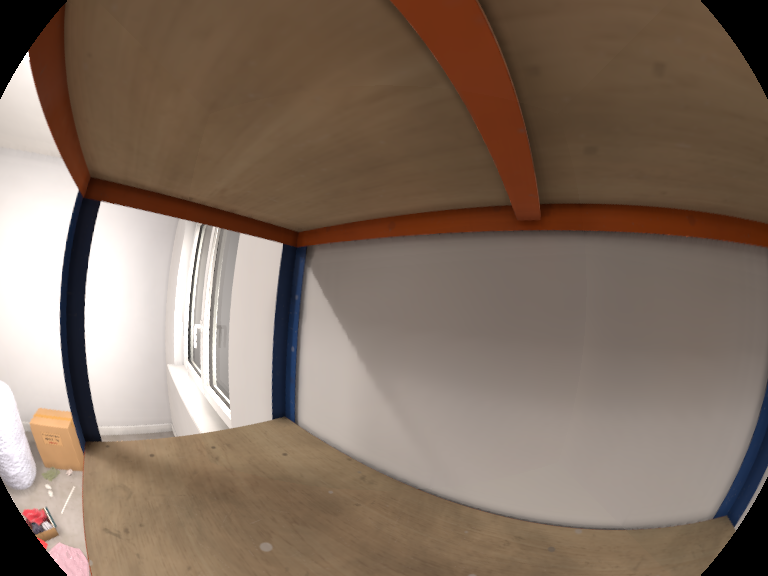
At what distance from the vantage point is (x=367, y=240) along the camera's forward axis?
0.425 m

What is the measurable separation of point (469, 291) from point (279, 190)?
0.282m

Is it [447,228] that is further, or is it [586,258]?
[447,228]

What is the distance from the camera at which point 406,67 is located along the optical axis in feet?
0.360

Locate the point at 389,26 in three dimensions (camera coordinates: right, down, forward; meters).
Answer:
(0.003, -0.129, 0.081)

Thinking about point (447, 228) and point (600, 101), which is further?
point (447, 228)

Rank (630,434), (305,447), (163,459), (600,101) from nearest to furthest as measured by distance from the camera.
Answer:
1. (600,101)
2. (630,434)
3. (163,459)
4. (305,447)

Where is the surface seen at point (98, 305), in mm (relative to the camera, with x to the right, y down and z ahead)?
(-2611, 160, 1302)

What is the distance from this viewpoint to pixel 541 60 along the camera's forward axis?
0.080m

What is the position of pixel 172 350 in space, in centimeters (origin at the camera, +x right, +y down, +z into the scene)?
(-172.1, 50.9, 156.0)

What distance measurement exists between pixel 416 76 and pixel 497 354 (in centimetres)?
29.3

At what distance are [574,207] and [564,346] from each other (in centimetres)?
16.3

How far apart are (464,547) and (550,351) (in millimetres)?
259

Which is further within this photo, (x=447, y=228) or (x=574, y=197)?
(x=447, y=228)

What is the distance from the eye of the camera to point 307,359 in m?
0.486

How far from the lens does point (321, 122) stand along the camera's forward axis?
16.9 cm

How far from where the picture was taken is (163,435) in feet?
5.483

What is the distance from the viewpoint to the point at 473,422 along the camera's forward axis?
0.290m

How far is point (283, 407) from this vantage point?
1.662 ft

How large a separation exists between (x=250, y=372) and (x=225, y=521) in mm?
501

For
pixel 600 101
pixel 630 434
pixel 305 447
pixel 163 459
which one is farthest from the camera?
pixel 305 447

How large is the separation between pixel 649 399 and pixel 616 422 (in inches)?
1.95

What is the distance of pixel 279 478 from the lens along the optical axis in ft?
0.952
